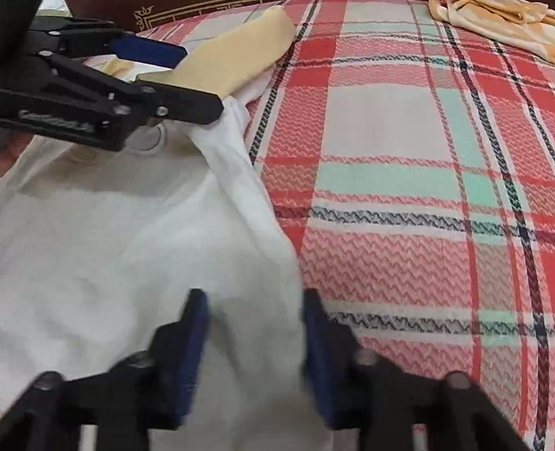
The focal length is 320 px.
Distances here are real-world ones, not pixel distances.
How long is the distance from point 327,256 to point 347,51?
0.666ft

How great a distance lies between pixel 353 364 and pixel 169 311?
86mm

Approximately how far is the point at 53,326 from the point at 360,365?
0.150 m

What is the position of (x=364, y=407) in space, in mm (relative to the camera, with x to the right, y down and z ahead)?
(22, 43, 66)

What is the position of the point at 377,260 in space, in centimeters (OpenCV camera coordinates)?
(4.3, 1.5, 13.3)

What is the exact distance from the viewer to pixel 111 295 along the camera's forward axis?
0.141 meters

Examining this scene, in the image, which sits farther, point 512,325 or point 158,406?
point 512,325

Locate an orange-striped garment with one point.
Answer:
[539,31]

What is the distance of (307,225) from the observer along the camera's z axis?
0.152 metres

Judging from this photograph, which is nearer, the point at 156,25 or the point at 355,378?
the point at 355,378

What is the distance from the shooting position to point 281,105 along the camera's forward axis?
220 millimetres

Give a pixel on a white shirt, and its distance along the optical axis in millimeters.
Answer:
(97, 256), 157 millimeters

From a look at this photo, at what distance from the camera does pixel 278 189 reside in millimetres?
172

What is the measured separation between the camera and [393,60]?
0.745ft

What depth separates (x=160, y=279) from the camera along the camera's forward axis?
14.3 centimetres

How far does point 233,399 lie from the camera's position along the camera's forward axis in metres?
0.106

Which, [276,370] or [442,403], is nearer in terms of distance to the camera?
[442,403]

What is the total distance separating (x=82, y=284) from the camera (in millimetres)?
147

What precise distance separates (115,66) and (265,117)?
0.216 meters
